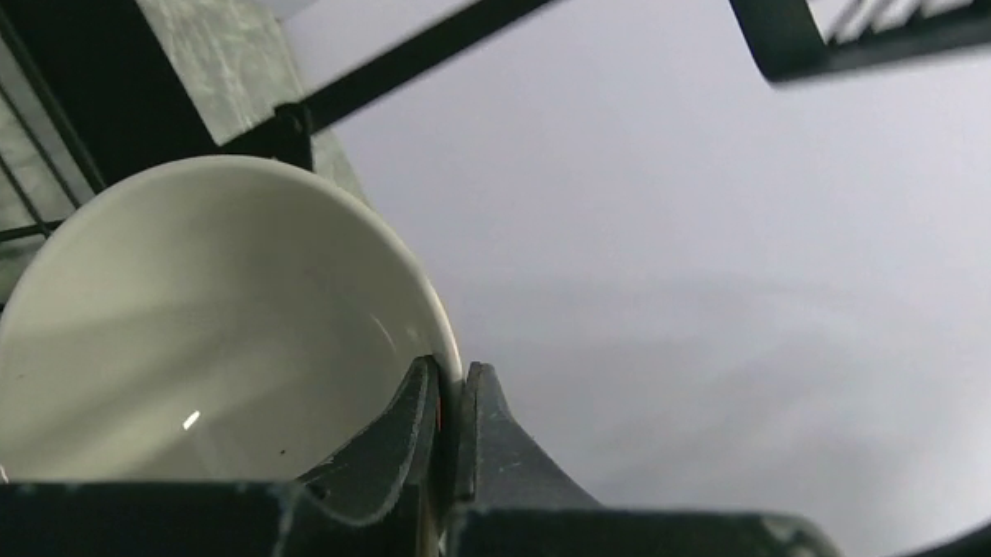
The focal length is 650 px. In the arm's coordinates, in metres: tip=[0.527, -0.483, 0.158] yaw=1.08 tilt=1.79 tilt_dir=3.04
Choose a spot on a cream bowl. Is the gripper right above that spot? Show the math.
Cream bowl: at (209, 326)
Where the gripper would land: (278, 462)
Offset right in the image ≈ -0.036 m
Offset up in the image ≈ 0.012 m
Image right, in the arm's axes = (cos(yaw), sin(yaw)) = (cos(1.08), sin(1.08)) = (0.471, 0.882)
Image up, in the arm's axes = (-sin(yaw), cos(yaw)) = (-0.882, 0.471)
Move = offset right × image right + offset up × image up = -0.036 × (0.471, 0.882) + 0.012 × (-0.882, 0.471) = (-0.028, -0.026) m
Goal = tip + move = (0.527, -0.483) + (-0.028, -0.026) = (0.499, -0.509) m
Distance to move = √((-0.028)² + (-0.026)²) = 0.038 m
Lined up (within 0.02 m)? 0.038 ≥ 0.02, so no
